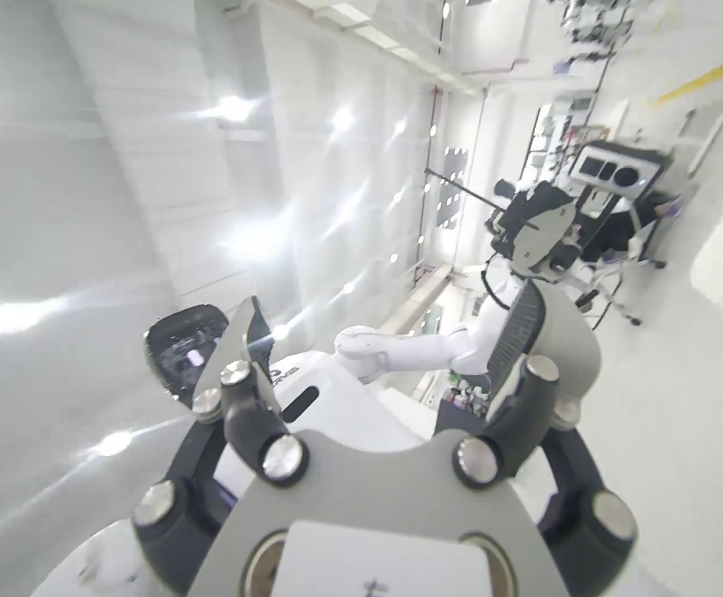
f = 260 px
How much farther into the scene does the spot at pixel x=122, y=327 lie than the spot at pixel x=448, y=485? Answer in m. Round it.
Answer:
The spot at pixel x=122, y=327 is 3.9 m farther back.
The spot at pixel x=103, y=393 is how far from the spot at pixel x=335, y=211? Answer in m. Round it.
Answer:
Estimated: 4.5 m.
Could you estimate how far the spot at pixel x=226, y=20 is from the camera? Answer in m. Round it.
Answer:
3.5 m.
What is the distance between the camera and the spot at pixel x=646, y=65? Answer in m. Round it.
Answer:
Close to 2.8 m.
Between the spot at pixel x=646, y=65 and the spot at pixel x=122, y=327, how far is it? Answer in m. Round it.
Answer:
That's roughly 8.0 m.
